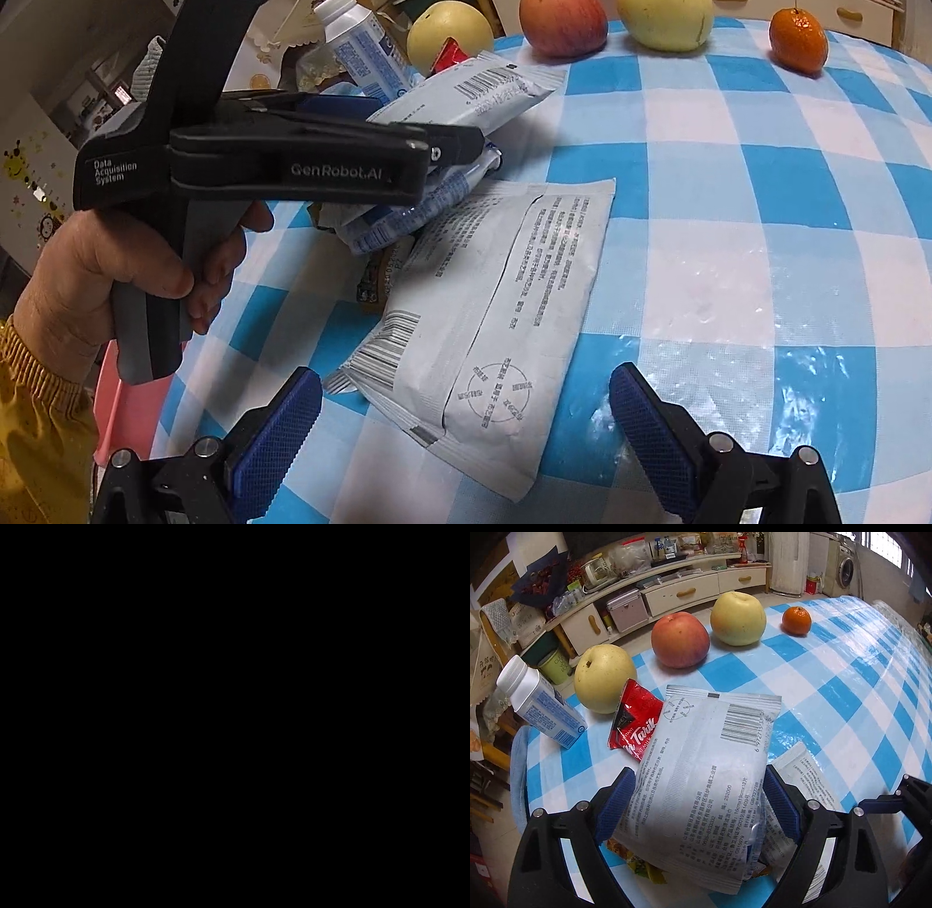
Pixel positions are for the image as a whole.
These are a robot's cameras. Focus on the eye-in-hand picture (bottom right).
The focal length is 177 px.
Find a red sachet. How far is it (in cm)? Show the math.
Position in the image: (635, 720)
Edge pixels: (625, 750), (645, 689)
Size in pixels = sqrt((645 - 625)^2 + (750 - 689)^2) = 64 px
Real size: about 6.0 cm
Depth = focal length * real size / size in pixels = 177 * 6.0 / 64 = 16.6 cm
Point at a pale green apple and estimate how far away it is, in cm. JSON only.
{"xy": [738, 619], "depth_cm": 19.0}
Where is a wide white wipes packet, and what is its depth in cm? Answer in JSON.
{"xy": [707, 734], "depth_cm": 11.3}
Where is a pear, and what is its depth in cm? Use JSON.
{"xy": [603, 679], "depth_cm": 16.0}
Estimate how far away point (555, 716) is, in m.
0.15
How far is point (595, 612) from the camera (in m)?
0.79
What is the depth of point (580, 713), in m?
0.22
